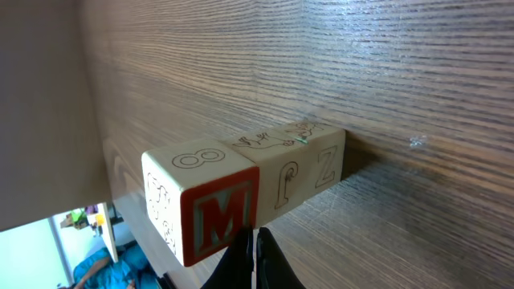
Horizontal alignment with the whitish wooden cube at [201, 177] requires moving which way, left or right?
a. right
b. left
b. left
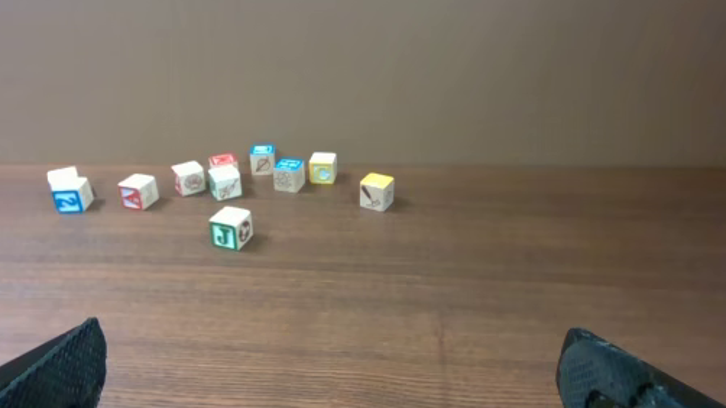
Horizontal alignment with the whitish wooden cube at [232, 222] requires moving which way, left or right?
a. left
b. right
a. left
